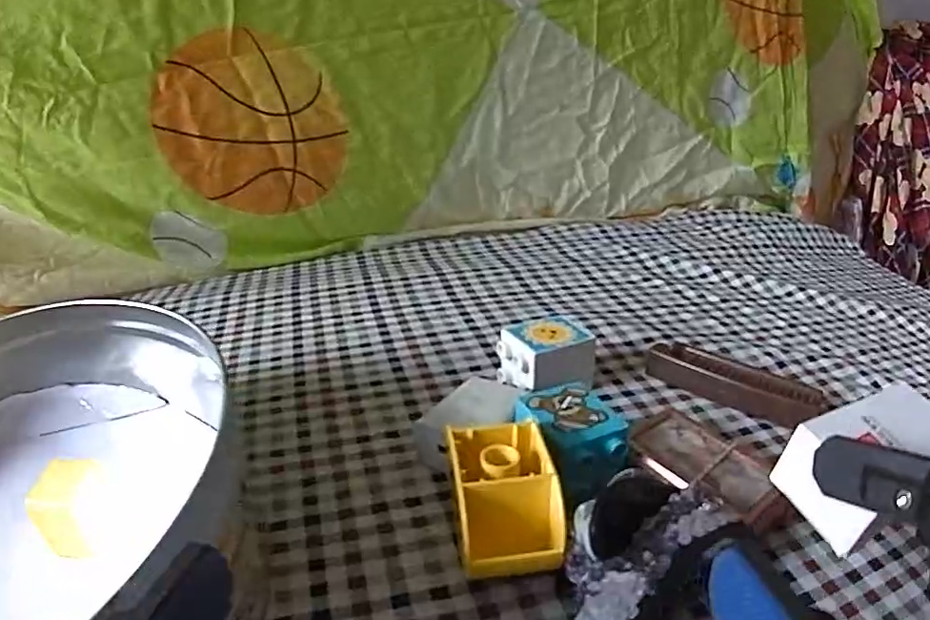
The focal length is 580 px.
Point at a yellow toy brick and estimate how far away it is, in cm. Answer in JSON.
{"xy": [509, 497], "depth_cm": 18.0}
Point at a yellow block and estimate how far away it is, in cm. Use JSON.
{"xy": [53, 497], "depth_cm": 17.3}
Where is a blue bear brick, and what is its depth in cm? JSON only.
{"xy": [582, 428], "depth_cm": 22.0}
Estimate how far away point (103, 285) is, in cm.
43.2
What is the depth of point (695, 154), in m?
0.555
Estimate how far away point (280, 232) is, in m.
0.463
